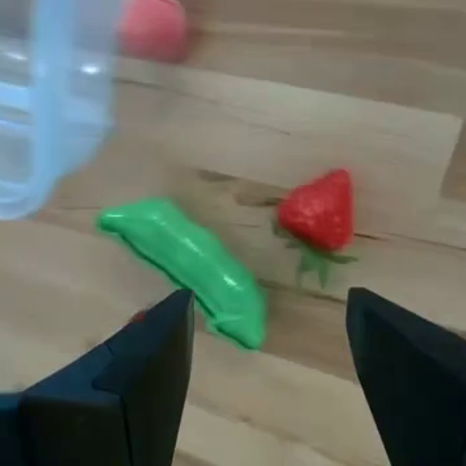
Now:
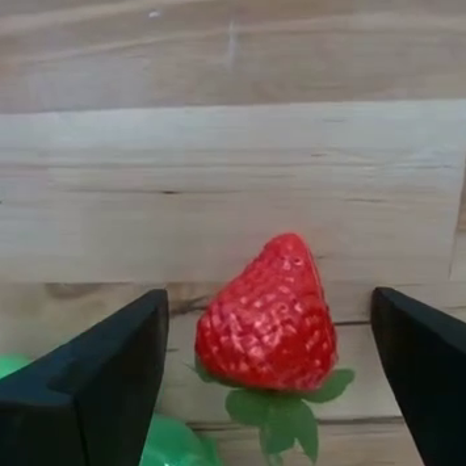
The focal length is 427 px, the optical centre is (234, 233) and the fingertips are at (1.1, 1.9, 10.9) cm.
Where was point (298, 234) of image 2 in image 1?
[347, 170]
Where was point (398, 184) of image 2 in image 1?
[411, 156]
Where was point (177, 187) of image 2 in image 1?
[290, 130]
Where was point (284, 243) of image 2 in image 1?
[336, 173]
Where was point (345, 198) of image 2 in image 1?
[380, 157]
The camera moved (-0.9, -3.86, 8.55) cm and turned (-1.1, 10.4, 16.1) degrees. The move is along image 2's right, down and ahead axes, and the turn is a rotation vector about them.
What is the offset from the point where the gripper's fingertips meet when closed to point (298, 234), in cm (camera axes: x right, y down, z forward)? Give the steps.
Match in image 1: (347, 170)
Lens distortion: small
Corrected for the turn = (347, 170) rotated by (1.1, -10.4, -16.1) degrees = (246, 146)
Parallax in y = 146 - 234 = -88 px
Pixels from centre = 146 - 233 = -87 px
Depth = (focal length × move down - pixels from centre × move ahead) / parallax = (427 × (-3.86) - (-87) × 8.55) / (-88) = (-1648.22 - (-743.85)) / (-88) = -904.37 / (-88) = 10.3 cm
Right of the camera = (x - centre x) × depth / focal length = (298 - 234) × 10.3 / 427 = 1.5 cm
Down from the camera = (y - centre y) × depth / focal length = (234 - 233) × 10.3 / 427 = 0.0 cm
Offset = (right, down, depth) - fingertips = (1.5, 0.0, 10.3) - (1.1, 1.9, 10.9) = (0.4, -1.9, -0.6) cm
Is that point where the fingertips would close? no
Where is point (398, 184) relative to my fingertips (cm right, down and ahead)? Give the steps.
Match in image 1: (411, 156)
Lens distortion: small
Corrected for the turn = (411, 156) rotated by (1.1, -10.4, -16.1) degrees = (300, 118)
Parallax in x = 300 - 398 = -98 px
Pixels from centre = 300 - 234 = 66 px
Depth = (focal length × move right - pixels from centre × move ahead) / parallax = (427 × (-0.9) - 66 × 8.55) / (-98) = (-384.3 - 564.3) / (-98) = -948.6 / (-98) = 9.7 cm
Right of the camera = (x - centre x) × depth / focal length = (398 - 234) × 9.7 / 427 = 3.7 cm
Down from the camera = (y - centre y) × depth / focal length = (184 - 233) × 9.7 / 427 = -1.1 cm
Offset = (right, down, depth) - fingertips = (3.7, -1.1, 9.7) - (1.1, 1.9, 10.9) = (2.6, -3.0, -1.2) cm
Is that point where the fingertips would close? no
